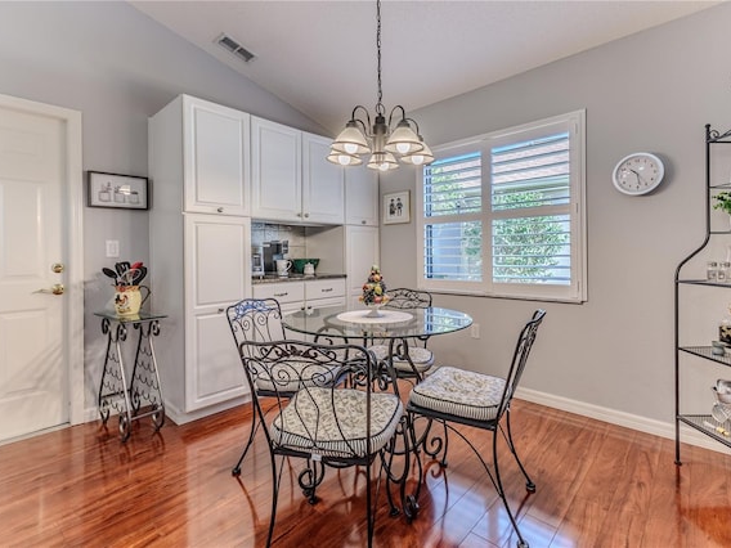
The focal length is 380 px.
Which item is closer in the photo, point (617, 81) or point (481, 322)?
point (617, 81)

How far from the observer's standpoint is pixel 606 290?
97.9 inches

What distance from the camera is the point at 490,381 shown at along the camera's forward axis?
192 cm

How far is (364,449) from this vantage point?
1.38 meters

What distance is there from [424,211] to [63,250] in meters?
2.76

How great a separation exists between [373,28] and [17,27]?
7.30 feet

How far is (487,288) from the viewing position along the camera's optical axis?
10.1 feet

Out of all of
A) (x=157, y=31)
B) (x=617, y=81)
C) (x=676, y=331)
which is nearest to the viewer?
(x=676, y=331)

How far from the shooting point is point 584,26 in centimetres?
234

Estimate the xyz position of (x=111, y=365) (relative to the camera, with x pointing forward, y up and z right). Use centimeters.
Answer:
(283, -67, -184)

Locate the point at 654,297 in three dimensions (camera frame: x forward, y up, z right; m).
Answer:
(2.29, -0.15, 1.81)

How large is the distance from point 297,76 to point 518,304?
264cm

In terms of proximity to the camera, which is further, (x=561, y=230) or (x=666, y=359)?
(x=561, y=230)

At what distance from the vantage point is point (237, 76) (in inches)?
132

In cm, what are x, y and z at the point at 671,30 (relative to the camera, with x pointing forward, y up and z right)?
(218, 146, 183)

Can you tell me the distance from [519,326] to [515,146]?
55.3 inches

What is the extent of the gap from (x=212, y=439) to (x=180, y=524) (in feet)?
2.59

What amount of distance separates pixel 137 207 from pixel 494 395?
9.04 feet

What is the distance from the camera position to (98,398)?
9.01 ft

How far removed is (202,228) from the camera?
267 centimetres

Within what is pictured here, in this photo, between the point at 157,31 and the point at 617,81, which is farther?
the point at 157,31

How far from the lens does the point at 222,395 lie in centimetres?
279

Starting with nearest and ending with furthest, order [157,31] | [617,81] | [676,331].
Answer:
[676,331] < [617,81] < [157,31]
